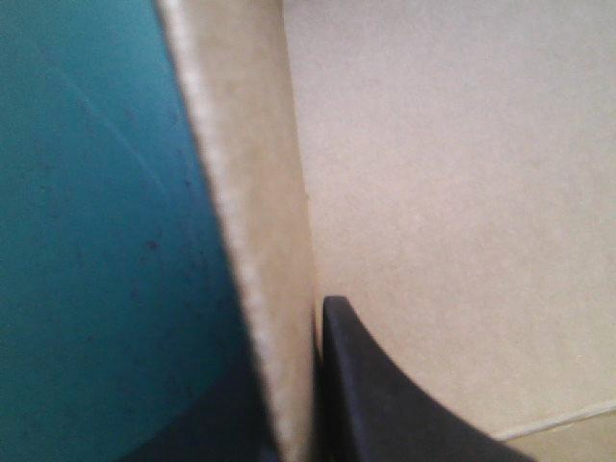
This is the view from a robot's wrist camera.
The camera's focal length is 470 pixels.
In this image, the depth of the spot at pixel [391, 392] is roughly 0.075 meters.
Going straight from the spot at pixel [82, 362] to the spot at pixel [113, 407] covers 0.020 meters.
The camera sees the spot at pixel [64, 423] at a depth of 0.179 meters.
